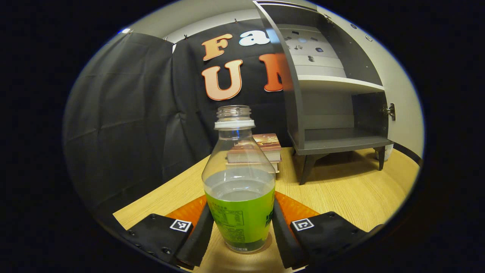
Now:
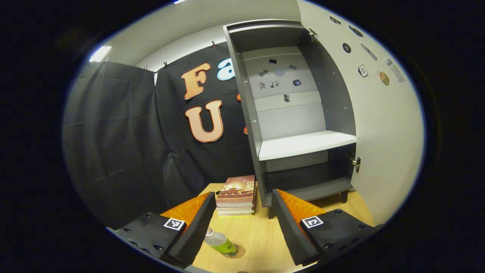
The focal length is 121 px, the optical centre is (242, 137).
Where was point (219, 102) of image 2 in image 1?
[240, 61]
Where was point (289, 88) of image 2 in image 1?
[312, 52]
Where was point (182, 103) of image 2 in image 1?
[199, 65]
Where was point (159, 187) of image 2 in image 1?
[157, 149]
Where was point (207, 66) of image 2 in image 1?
[229, 36]
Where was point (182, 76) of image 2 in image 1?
[203, 43]
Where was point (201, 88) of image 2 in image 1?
[221, 51]
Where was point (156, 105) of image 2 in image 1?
[171, 67]
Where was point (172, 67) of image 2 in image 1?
[193, 38]
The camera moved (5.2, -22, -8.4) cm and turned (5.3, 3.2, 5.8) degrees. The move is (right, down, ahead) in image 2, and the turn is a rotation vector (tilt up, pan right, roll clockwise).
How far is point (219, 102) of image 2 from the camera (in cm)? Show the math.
Same point in image 1: (240, 61)
Lens distortion: too large to triangulate
Depth ≈ 76.5 cm
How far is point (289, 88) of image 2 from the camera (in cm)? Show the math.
Same point in image 1: (312, 52)
Lens distortion: too large to triangulate
Depth ≈ 55.8 cm
